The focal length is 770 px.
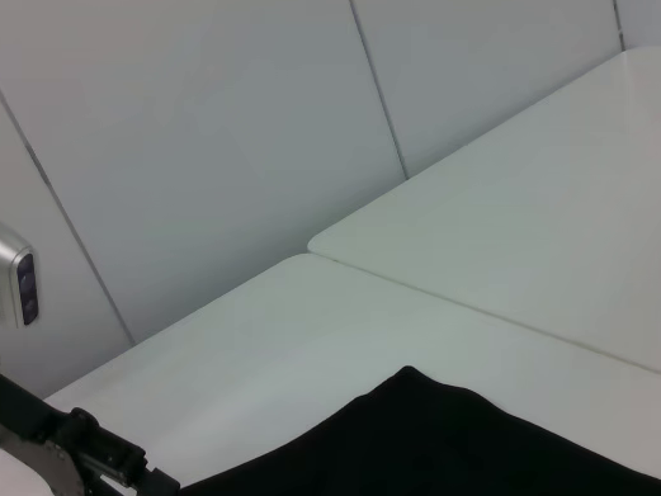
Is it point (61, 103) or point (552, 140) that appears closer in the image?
point (61, 103)

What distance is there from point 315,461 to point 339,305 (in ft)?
0.729

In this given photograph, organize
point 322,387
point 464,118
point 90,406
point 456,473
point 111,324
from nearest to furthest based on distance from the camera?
point 456,473 < point 322,387 < point 90,406 < point 111,324 < point 464,118

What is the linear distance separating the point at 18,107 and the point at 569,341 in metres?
0.547

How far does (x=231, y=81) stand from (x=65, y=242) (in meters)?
0.245

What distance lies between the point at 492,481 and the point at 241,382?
269 mm

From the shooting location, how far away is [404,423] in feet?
1.707

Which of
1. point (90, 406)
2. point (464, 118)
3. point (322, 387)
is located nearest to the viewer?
point (322, 387)

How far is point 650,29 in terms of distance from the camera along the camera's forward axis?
1026 mm

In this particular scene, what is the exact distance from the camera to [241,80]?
32.89 inches

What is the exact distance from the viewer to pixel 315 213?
3.012ft

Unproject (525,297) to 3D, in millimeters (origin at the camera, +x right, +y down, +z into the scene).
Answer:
(155, 39, 615)

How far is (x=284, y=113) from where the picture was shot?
86.8 centimetres

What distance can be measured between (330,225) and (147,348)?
271 mm

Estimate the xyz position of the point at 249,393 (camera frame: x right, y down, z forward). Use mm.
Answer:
(-67, 121, 634)

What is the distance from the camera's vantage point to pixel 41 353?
81.4 cm

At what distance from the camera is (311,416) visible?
0.572m

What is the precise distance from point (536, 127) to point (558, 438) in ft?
1.855

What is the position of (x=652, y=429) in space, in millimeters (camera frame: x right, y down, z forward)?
(183, 103, 445)

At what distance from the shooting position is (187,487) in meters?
0.538

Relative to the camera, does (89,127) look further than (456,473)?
Yes

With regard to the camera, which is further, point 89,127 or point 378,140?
point 378,140

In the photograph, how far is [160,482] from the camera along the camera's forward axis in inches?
18.16
